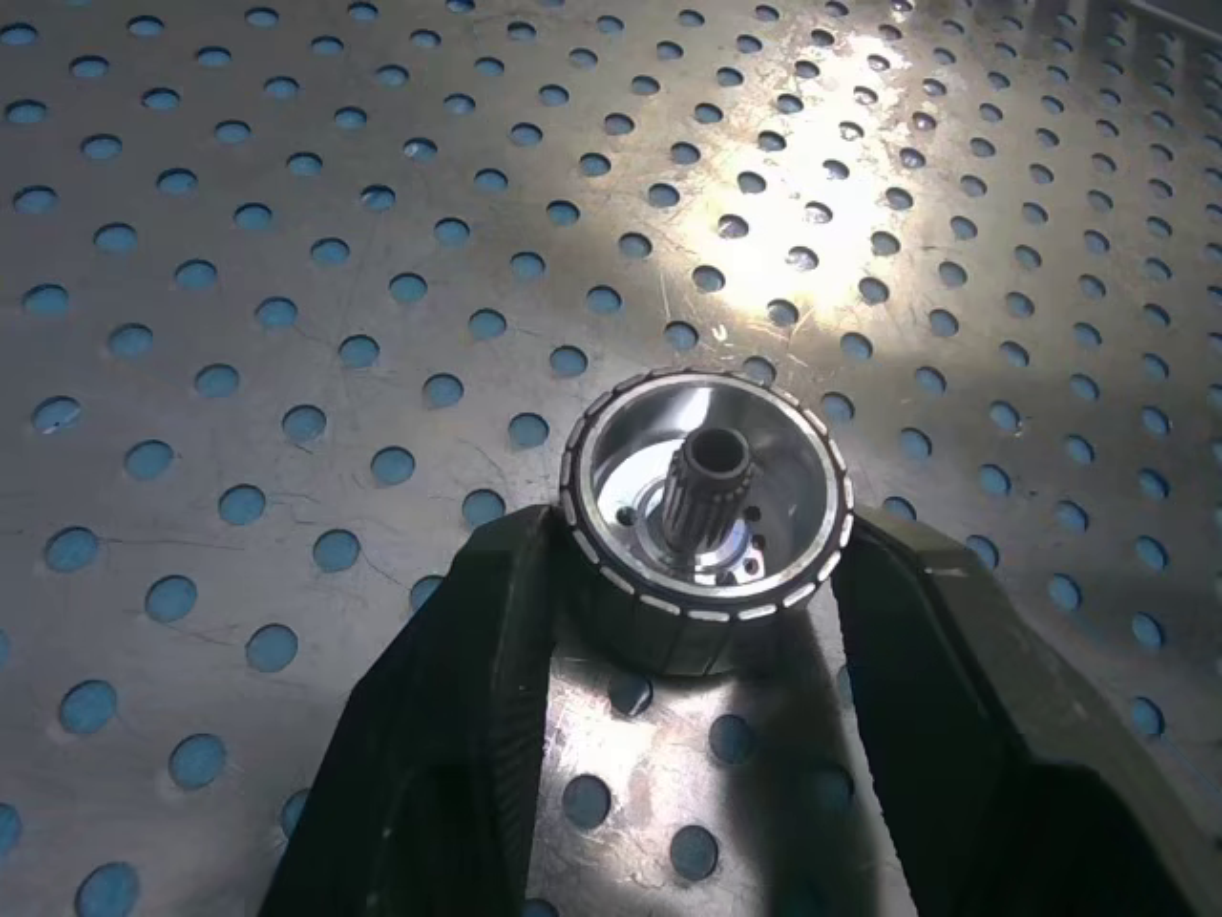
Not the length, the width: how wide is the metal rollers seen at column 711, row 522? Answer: About 1.1 centimetres, judging by the image.
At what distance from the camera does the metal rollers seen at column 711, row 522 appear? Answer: Around 9.5 centimetres.
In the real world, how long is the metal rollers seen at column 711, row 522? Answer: My estimate is 1.9 centimetres.
